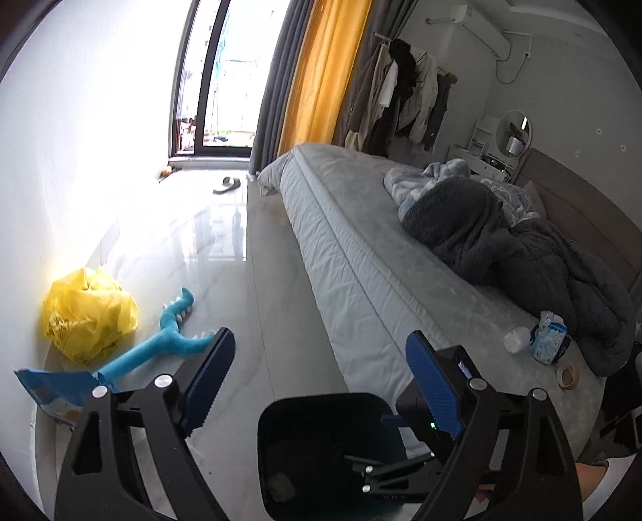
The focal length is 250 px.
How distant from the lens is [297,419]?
36.5 cm

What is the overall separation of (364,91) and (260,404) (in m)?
1.827

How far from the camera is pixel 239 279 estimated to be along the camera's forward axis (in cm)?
91.2

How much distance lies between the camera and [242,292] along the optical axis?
0.862m

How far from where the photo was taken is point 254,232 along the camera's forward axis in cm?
118.4

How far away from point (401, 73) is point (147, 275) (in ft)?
6.441

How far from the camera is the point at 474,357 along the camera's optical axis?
10.61 inches

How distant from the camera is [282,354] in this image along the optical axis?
0.705m

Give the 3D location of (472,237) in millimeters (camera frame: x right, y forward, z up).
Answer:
(290, 403, 53)

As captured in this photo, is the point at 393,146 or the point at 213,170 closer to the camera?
the point at 213,170

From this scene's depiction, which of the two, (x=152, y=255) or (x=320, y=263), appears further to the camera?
(x=152, y=255)

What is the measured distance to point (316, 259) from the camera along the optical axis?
2.112ft

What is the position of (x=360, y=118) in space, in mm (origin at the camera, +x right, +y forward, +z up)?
(291, 1524, 1048)

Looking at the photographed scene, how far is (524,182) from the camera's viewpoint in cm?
151.0

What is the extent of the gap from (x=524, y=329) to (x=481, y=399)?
0.351m

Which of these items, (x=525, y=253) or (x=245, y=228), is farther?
(x=245, y=228)

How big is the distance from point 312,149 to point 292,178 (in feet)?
0.549
